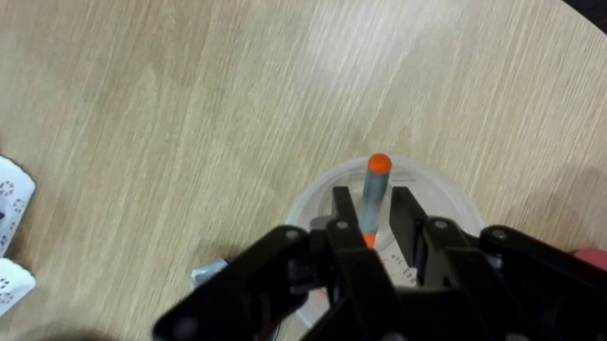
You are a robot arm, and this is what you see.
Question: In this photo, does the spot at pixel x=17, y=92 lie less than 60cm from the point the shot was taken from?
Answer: yes

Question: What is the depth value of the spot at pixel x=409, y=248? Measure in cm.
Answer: That's 14.0cm.

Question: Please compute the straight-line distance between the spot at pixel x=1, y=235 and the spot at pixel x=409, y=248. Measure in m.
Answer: That's roughly 0.306m.

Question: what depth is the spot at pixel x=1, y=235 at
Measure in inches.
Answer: Estimated at 10.6in.

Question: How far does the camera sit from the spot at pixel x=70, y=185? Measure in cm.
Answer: The depth is 27.0cm.

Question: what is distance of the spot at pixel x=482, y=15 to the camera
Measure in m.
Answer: Estimated at 0.252m.

